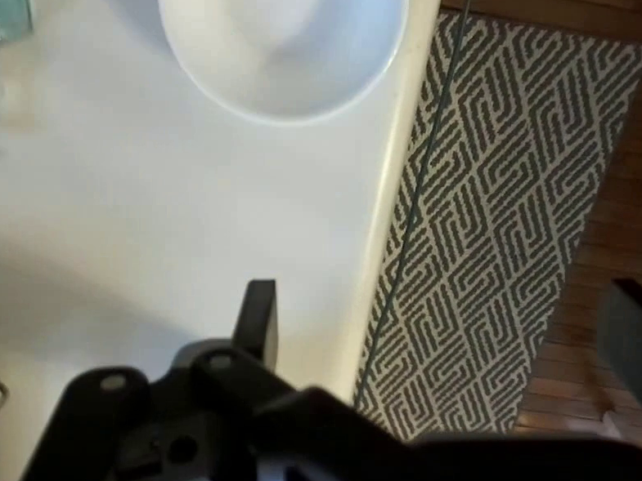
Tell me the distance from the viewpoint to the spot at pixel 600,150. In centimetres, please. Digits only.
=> 130.6
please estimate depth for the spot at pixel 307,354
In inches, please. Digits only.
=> 18.5
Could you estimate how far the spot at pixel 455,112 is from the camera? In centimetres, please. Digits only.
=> 127.9
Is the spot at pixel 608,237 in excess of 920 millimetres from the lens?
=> Yes
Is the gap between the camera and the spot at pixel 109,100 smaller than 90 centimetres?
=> Yes
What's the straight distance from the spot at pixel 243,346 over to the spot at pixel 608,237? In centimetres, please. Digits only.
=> 145.8
